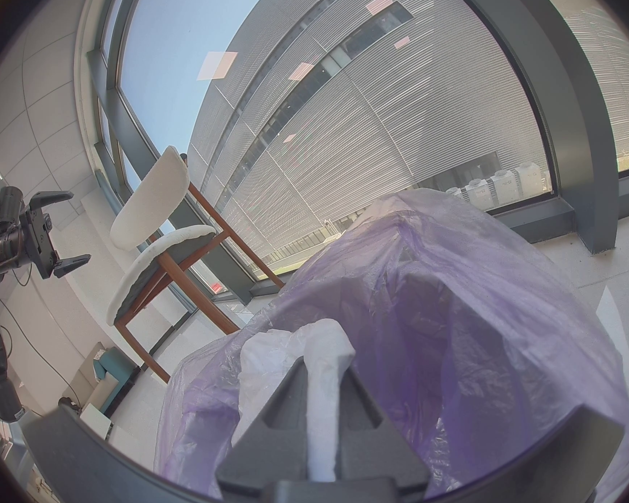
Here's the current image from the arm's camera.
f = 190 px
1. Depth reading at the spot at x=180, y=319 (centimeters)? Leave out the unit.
242.7
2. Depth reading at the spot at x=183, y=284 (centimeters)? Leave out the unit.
32.2
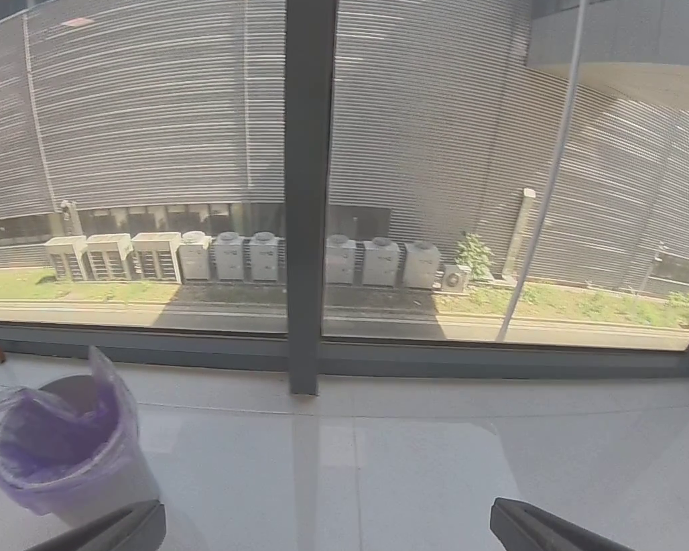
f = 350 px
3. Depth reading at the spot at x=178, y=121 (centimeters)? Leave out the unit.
66.3
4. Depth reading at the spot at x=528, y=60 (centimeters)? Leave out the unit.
59.4
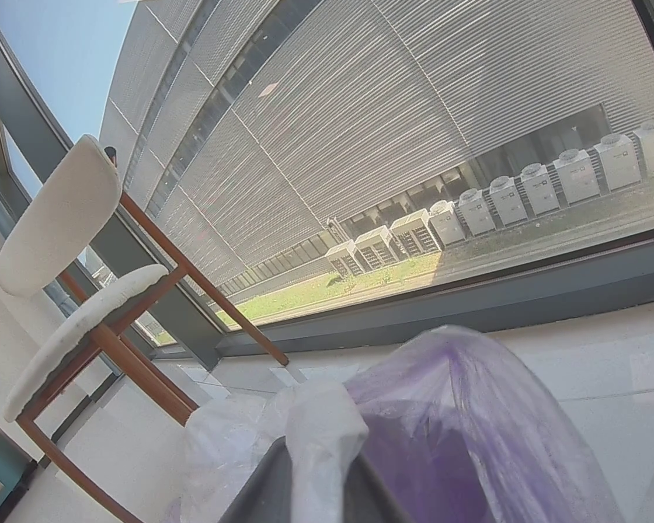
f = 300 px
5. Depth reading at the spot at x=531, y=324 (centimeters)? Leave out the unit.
40.2
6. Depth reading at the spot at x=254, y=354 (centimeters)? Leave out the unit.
95.8
